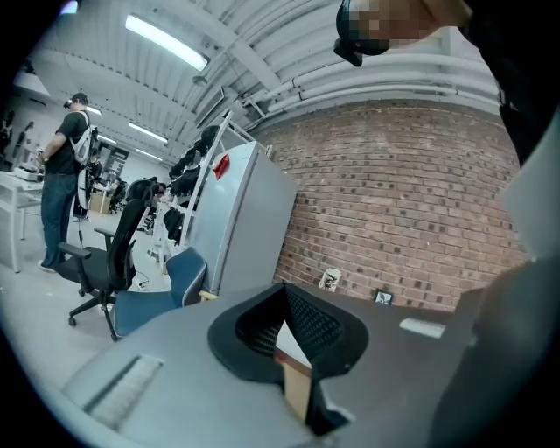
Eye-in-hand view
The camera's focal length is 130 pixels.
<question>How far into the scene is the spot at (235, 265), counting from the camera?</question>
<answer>approx. 695 mm</answer>
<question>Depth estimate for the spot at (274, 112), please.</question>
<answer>approx. 1367 mm</answer>
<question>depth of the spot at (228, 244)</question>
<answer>approx. 641 mm</answer>
